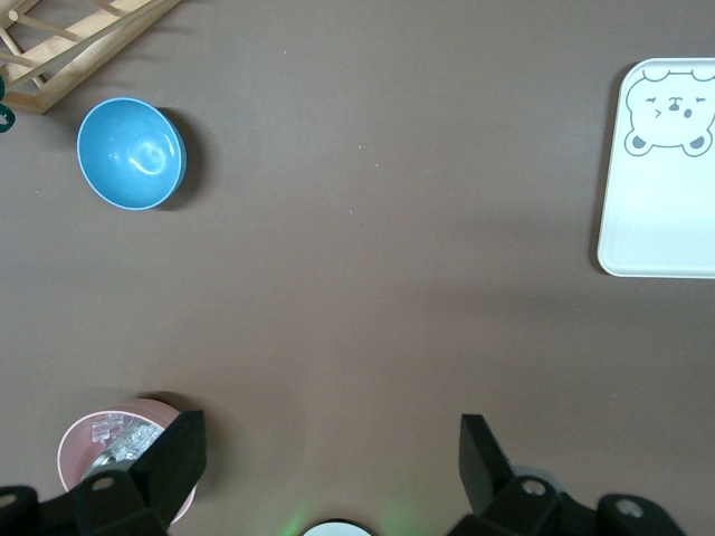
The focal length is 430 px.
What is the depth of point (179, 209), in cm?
59.7
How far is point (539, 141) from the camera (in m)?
0.549
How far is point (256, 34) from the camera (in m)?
0.540
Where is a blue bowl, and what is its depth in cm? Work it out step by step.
Position in the image: (130, 147)
Edge pixels: (93, 189), (165, 117)
Span in pixels = sqrt((165 - 93)**2 + (189 - 117)**2) = 102 px
Actual span ~ 13.2 cm
Depth = focal length * actual span / span in pixels = 430 * 13.2 / 102 = 55.6 cm
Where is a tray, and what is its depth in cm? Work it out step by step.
Position in the image: (659, 207)
Edge pixels: (656, 59), (656, 276)
Span in pixels = 276 - 59 = 217 px
Actual span ~ 27.0 cm
Depth = focal length * actual span / span in pixels = 430 * 27.0 / 217 = 53.5 cm
